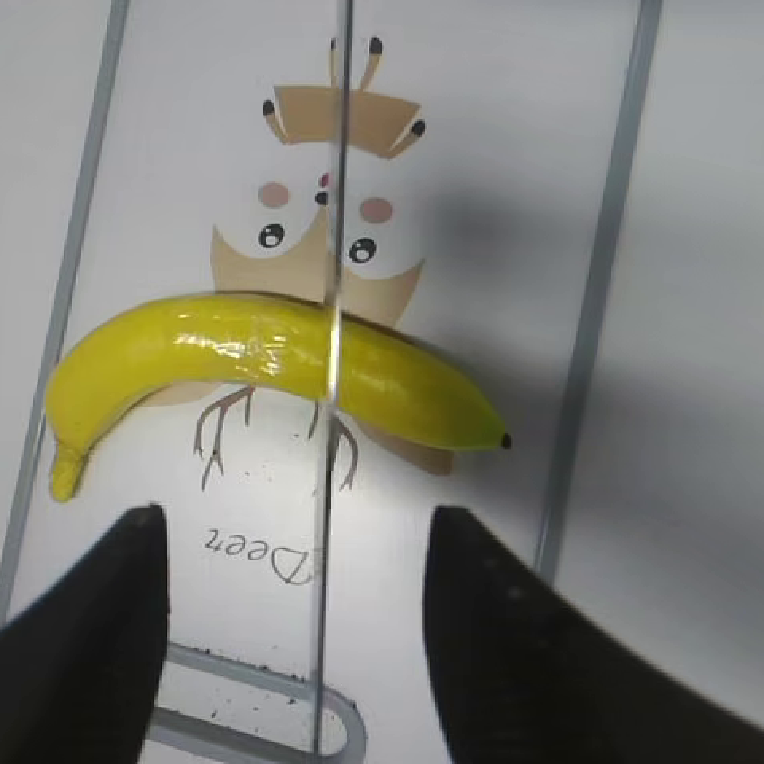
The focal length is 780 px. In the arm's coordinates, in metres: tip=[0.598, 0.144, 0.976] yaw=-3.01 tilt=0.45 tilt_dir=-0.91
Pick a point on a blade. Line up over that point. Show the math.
Blade: at (344, 35)
Going straight down, the gripper lands at: (398, 452)
Gap right in the picture ≈ -0.023 m
Gap up in the picture ≈ 0.167 m
Picture right, in the arm's axes = (cos(yaw), sin(yaw)) = (cos(-3.01), sin(-3.01)) = (-0.991, -0.131)
Picture up, in the arm's axes = (-sin(yaw), cos(yaw)) = (0.131, -0.991)
Move = gap right · picture right + gap up · picture up = -0.023 · (-0.991, -0.131) + 0.167 · (0.131, -0.991) = (0.045, -0.162) m
Goal = tip + move = (0.598, 0.144) + (0.045, -0.162) = (0.643, -0.018) m
Length of the move = √(0.045² + (-0.162)²) = 0.168 m
Lined up before the move (within 0.02 m)? 0.168 ≥ 0.02, so no
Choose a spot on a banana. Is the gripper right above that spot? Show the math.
Banana: at (260, 341)
Going straight down, the gripper lands at: (398, 452)
Gap right in the picture ≈ -0.047 m
Gap up in the picture ≈ 0.043 m
Picture right, in the arm's axes = (cos(yaw), sin(yaw)) = (cos(-3.01), sin(-3.01)) = (-0.991, -0.131)
Picture up, in the arm's axes = (-sin(yaw), cos(yaw)) = (0.131, -0.991)
Move = gap right · picture right + gap up · picture up = -0.047 · (-0.991, -0.131) + 0.043 · (0.131, -0.991) = (0.052, -0.036) m
Goal = tip + move = (0.598, 0.144) + (0.052, -0.036) = (0.650, 0.108) m
Length of the move = √(0.052² + (-0.036)²) = 0.063 m
Lined up (within 0.02 m)? 0.063 ≥ 0.02, so no
